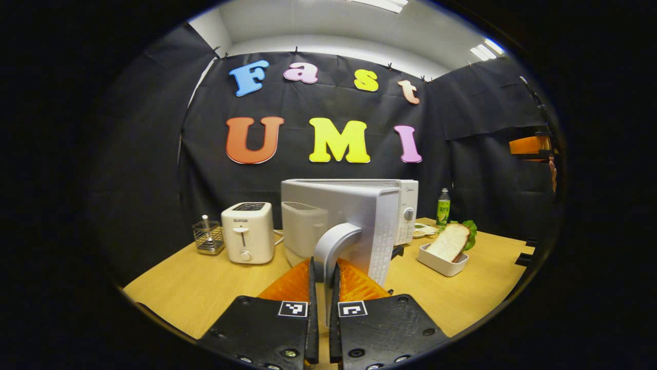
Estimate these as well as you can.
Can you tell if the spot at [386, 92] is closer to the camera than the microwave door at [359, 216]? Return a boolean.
False
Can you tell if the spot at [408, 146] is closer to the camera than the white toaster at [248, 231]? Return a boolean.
False
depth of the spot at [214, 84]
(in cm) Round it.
62
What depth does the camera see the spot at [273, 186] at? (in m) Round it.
0.75
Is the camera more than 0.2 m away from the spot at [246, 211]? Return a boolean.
True
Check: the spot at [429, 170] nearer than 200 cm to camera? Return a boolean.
True
